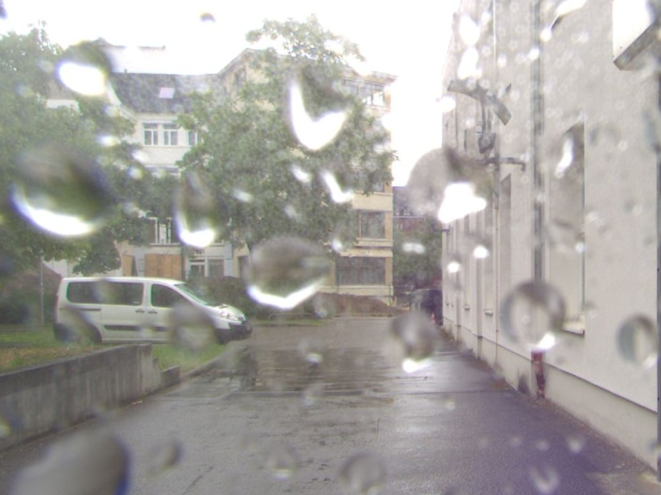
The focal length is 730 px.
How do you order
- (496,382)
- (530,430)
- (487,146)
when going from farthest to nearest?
1. (496,382)
2. (487,146)
3. (530,430)

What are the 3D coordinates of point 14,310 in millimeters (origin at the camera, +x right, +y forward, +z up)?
(-13120, 34159, -2663)

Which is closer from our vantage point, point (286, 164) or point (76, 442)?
point (76, 442)

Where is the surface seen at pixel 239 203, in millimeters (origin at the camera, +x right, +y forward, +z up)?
(-4334, 38188, 2076)

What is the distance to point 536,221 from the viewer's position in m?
9.85

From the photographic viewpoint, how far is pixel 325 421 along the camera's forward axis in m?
8.72

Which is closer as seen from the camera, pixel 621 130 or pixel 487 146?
pixel 621 130

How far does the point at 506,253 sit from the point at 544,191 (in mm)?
3028

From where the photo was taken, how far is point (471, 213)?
686 inches

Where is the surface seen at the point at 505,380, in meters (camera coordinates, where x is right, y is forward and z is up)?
(2.97, 12.01, -2.17)

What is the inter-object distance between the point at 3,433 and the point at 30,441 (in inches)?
18.8

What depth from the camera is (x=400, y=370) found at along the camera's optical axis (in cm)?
1413

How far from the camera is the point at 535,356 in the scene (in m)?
9.58

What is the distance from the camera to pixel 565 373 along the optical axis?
8.65 metres

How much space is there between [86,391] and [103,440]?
5.25ft

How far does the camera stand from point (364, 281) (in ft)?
224

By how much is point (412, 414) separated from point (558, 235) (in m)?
2.98

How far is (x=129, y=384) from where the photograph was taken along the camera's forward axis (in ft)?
35.8

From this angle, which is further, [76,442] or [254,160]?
[254,160]

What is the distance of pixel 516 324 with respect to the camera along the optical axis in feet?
36.4

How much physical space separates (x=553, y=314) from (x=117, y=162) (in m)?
6.35

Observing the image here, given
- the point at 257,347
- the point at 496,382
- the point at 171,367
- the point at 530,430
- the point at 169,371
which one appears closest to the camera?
the point at 530,430

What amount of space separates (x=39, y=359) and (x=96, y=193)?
19.8 ft
